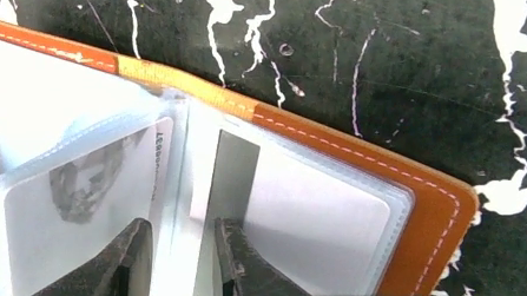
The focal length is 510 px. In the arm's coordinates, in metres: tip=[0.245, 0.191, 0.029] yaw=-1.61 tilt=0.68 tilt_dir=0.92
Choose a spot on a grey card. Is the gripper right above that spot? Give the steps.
Grey card: pixel (234, 182)
Where the gripper would land: (196, 214)
Offset right in the picture ≈ 0.012 m
Offset up in the picture ≈ 0.015 m
Picture right, in the arm's axes = (cos(yaw), sin(yaw)) = (cos(-1.61), sin(-1.61)) = (-0.039, -0.999)
Picture up, in the arm's axes = (-sin(yaw), cos(yaw)) = (0.999, -0.039)
Move = offset right · picture right + offset up · picture up = 0.012 · (-0.039, -0.999) + 0.015 · (0.999, -0.039) = (0.015, -0.013) m
New position = tip + move = (0.245, 0.191) + (0.015, -0.013) = (0.260, 0.178) m
Length of the move = √(0.015² + (-0.013)²) = 0.01985 m
Lined up (within 0.02 m)? 0.01985 < 0.02, so yes
